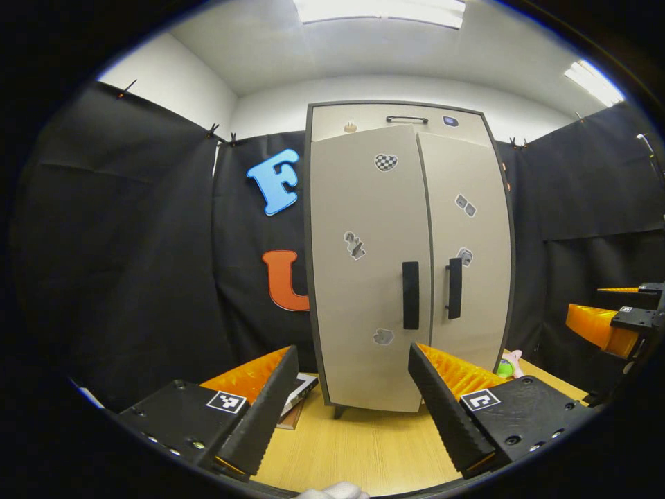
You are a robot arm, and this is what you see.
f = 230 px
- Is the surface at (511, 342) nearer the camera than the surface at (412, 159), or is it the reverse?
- the surface at (412, 159)
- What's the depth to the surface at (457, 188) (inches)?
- around 15.1 in
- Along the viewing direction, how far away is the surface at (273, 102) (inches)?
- around 56.6 in
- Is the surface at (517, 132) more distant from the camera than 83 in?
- nope
